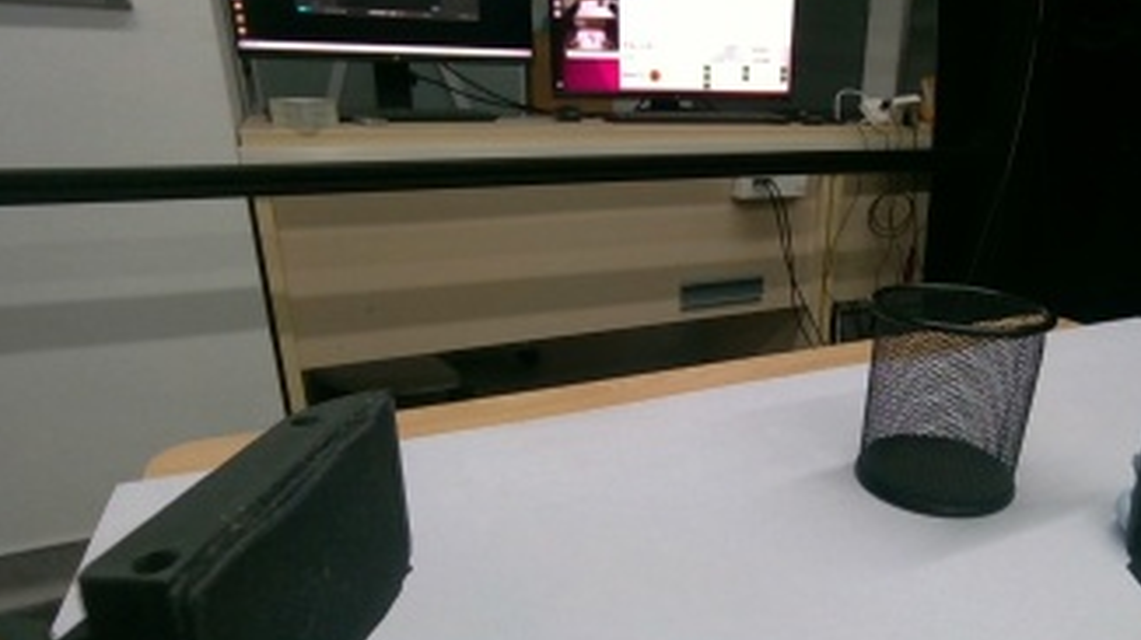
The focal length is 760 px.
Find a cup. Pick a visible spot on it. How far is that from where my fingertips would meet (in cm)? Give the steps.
Where the fingertips would meet: pixel (753, 414), depth ≈ 11.2 cm
Cup: pixel (957, 333), depth ≈ 33.7 cm
Forward = object depth - fingertip depth = 33.7 - 11.2 = 22.5 cm
Right of the fingertips ≈ 11.2 cm
Down from the fingertips ≈ -2.2 cm
Distance = √(forward² + right² + down²) = √(22.5² + 11.2² + (-2.2)²) = 25.2 cm
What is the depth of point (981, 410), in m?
0.353
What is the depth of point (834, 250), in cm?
180.2
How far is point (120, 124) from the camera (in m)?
1.115
